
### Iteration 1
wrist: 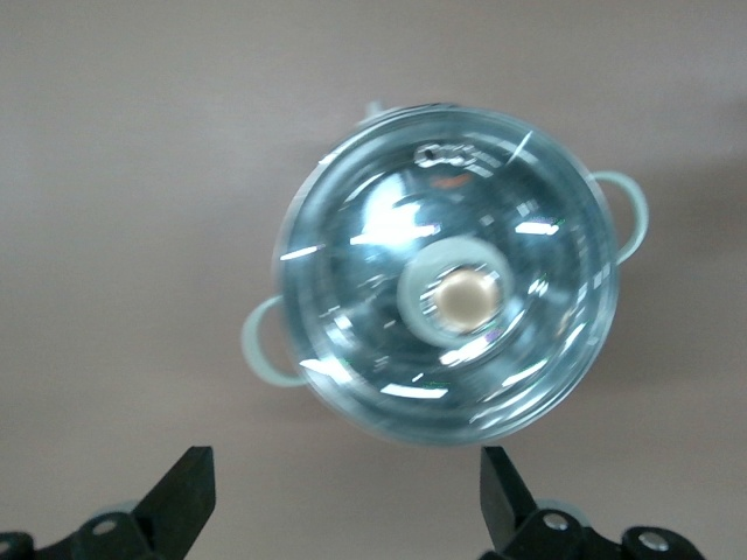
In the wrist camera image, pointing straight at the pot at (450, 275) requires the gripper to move up.

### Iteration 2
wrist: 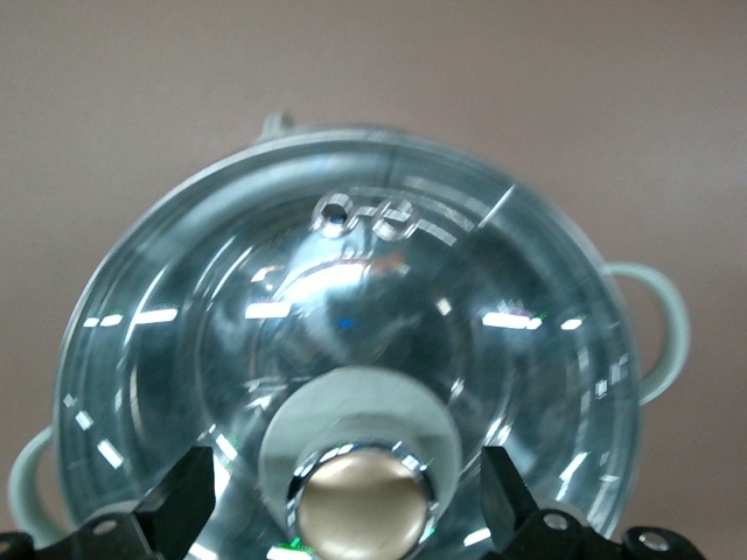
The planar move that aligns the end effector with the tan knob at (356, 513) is 0.4 centimetres right and 0.3 centimetres down.

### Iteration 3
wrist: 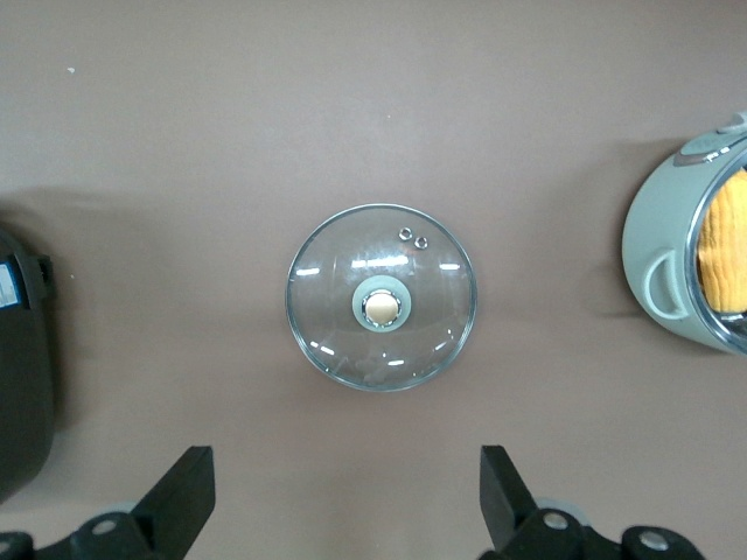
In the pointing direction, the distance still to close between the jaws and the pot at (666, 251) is 29.2 centimetres.
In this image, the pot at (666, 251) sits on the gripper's right.
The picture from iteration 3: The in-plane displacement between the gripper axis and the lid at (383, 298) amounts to 1.7 centimetres right and 1.3 centimetres up.
